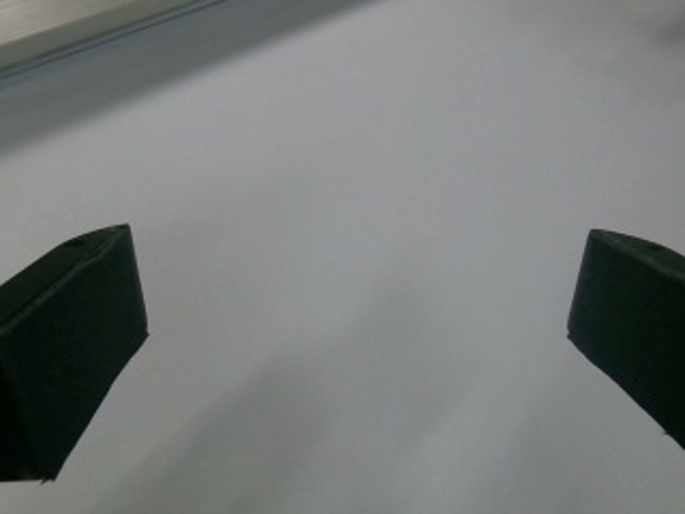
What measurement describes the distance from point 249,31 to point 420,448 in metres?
0.218

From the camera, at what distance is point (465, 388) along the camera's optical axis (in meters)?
0.153

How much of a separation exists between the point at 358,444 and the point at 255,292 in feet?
0.196

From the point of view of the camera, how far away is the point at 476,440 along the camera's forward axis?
5.67 inches

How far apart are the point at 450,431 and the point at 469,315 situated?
0.140ft

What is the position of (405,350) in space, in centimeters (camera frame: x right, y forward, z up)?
(2.1, 15.7, -3.1)

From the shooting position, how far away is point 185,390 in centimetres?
13.8

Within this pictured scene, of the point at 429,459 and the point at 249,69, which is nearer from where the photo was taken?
the point at 429,459

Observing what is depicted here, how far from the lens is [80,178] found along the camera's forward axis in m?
0.174

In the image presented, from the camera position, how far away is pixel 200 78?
21.7 centimetres

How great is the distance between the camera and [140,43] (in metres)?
0.224

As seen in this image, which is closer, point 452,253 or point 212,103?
point 452,253

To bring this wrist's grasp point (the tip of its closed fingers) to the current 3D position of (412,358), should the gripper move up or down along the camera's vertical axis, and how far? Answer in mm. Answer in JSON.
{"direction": "down", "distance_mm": 32}

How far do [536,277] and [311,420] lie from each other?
103 millimetres

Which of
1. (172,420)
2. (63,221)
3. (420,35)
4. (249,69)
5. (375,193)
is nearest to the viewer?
(172,420)

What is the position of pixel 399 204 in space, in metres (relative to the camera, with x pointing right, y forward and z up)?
(0.023, 0.193, 0.022)

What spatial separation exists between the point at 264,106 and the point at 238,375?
12.8 centimetres

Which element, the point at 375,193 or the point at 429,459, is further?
the point at 375,193

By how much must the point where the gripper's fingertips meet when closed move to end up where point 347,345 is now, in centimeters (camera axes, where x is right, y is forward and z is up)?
(-0.4, 4.3, -2.7)

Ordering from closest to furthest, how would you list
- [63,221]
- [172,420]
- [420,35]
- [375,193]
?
[172,420] → [63,221] → [375,193] → [420,35]

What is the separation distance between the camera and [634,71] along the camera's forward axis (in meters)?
0.279

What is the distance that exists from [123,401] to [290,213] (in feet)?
0.289

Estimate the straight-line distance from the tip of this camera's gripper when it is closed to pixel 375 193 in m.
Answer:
0.087

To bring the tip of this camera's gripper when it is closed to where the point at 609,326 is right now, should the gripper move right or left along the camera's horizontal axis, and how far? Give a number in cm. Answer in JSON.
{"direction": "right", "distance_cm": 4.0}

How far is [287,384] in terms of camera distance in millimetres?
144

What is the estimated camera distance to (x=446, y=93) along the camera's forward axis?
23.9 centimetres

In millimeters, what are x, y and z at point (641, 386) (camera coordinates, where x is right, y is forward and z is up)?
(48, 77, -21)
